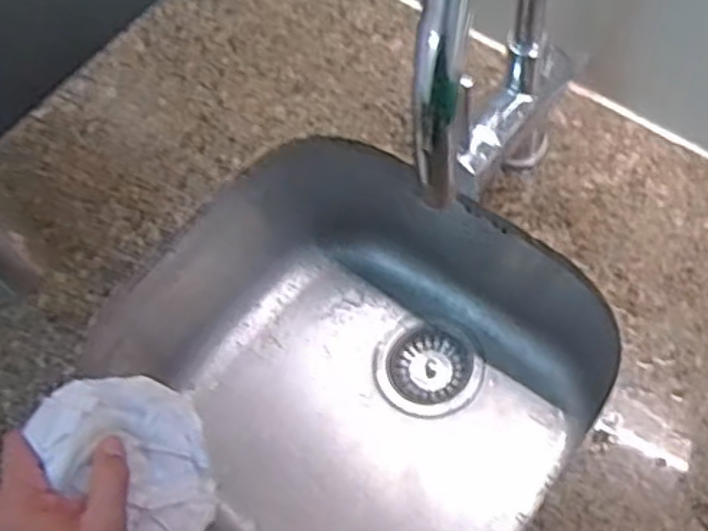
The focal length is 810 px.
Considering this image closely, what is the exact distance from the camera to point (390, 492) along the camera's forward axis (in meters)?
0.784

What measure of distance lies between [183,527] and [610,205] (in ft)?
1.369

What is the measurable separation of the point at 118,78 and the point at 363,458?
17.06 inches

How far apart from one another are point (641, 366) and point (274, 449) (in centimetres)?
39.6

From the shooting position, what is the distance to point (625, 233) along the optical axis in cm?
64.1

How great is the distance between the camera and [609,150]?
683mm

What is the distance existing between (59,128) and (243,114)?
0.167 metres

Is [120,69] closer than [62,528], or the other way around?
[62,528]

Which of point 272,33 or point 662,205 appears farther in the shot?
point 272,33

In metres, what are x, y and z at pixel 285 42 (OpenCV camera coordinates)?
(-0.064, -0.212, 0.786)

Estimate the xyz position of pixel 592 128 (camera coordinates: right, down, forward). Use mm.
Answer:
(208, -120, 697)

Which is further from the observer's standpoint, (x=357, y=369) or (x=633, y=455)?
(x=357, y=369)

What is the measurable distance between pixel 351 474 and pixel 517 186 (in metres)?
0.334

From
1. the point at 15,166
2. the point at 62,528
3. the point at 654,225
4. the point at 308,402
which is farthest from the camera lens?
the point at 308,402

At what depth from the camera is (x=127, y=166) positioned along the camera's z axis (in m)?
0.736

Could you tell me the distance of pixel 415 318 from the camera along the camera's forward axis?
876 millimetres

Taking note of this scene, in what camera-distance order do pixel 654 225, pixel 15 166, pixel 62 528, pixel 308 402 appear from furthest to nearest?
1. pixel 308 402
2. pixel 15 166
3. pixel 654 225
4. pixel 62 528

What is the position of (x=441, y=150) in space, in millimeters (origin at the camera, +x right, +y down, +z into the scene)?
(41, -53, 374)

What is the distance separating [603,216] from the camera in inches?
25.63

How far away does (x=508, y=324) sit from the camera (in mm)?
838

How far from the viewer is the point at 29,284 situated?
68.6cm

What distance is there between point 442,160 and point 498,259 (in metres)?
0.485

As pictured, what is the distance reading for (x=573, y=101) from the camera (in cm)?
71.2
